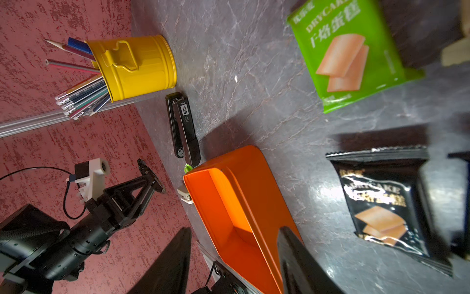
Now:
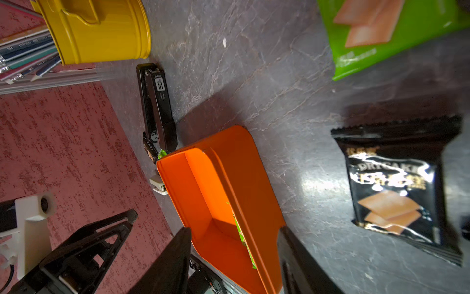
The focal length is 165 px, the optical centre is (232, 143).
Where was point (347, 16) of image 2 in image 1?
[326, 70]
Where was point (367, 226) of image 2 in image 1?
[366, 238]
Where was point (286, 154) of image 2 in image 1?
[293, 171]
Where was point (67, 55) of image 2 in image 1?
[115, 95]
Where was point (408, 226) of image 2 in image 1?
[400, 238]
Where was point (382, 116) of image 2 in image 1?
[368, 142]
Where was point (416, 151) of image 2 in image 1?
[394, 174]
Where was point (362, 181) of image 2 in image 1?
[355, 198]
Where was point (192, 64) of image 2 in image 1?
[211, 94]
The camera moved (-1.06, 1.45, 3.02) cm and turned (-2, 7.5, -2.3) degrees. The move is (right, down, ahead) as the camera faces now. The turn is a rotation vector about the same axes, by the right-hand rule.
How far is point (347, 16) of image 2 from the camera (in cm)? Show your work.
Match in image 1: (326, 70)
Lens distortion: small, but non-square pixels can throw off triangulation
Estimated depth ≈ 8.7 cm
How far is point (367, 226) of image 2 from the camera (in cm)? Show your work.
Match in image 1: (366, 238)
Lens distortion: small, but non-square pixels can throw off triangulation
Estimated depth ≈ 12.2 cm
